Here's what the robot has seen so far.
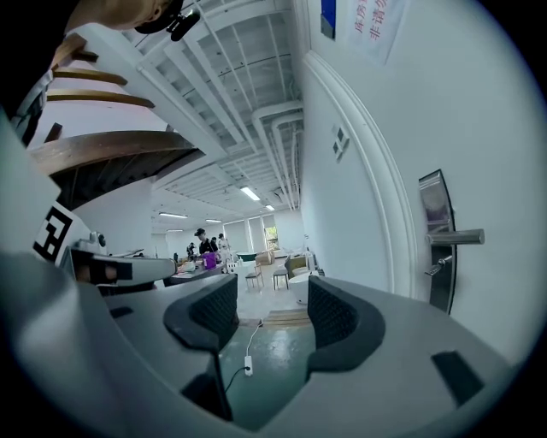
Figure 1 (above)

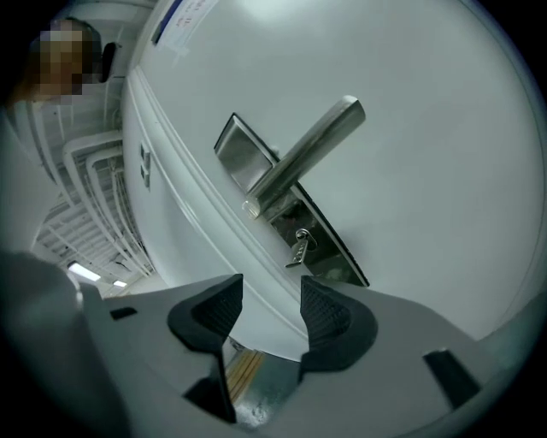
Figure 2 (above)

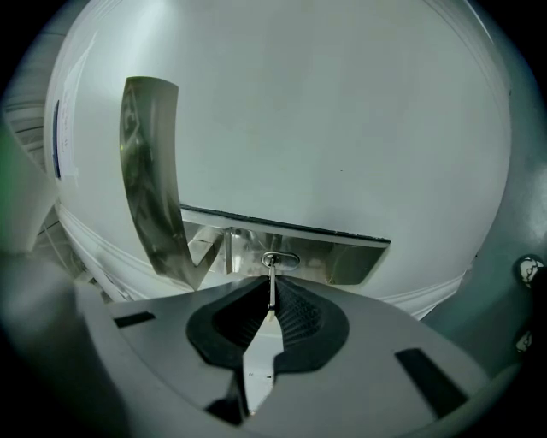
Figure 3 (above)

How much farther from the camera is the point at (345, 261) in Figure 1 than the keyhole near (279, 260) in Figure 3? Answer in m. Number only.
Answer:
0.75
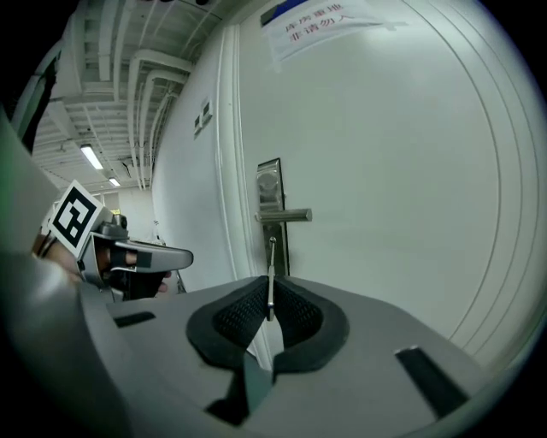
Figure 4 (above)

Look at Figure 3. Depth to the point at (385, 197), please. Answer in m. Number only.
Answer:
0.10
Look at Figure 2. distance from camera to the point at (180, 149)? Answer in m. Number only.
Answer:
0.23
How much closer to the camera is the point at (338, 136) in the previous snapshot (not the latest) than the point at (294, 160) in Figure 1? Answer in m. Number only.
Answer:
1.86
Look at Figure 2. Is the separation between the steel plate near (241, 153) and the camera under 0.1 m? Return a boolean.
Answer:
false
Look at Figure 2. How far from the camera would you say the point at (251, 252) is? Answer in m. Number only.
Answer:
0.25
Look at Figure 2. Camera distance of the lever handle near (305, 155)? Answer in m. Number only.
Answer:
0.08
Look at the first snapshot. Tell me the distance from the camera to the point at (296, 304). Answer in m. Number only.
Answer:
1.98
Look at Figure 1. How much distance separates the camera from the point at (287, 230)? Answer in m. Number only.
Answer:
4.00
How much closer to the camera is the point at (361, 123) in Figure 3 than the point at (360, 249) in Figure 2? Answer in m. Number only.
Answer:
0.07
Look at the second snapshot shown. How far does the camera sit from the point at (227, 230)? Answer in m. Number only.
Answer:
0.25
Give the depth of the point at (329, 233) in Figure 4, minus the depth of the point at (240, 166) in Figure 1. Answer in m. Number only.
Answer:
-2.10
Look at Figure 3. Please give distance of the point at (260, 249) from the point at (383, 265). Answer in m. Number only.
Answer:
0.17
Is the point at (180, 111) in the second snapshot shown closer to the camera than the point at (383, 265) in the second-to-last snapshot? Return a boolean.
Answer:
false
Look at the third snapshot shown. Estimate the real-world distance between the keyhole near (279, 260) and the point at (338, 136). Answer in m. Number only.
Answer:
0.13
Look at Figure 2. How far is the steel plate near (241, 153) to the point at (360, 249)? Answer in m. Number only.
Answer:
0.21
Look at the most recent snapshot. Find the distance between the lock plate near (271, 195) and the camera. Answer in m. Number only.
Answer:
0.30
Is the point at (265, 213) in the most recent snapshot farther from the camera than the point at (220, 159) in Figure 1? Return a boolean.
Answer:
false
